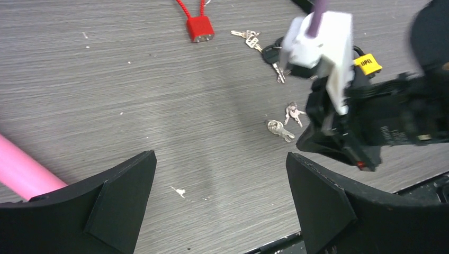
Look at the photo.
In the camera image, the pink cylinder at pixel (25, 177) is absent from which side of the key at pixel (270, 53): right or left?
right
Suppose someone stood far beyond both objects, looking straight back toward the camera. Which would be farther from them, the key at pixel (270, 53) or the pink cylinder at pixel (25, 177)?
the pink cylinder
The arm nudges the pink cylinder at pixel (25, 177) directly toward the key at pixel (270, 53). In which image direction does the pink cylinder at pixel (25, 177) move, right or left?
right
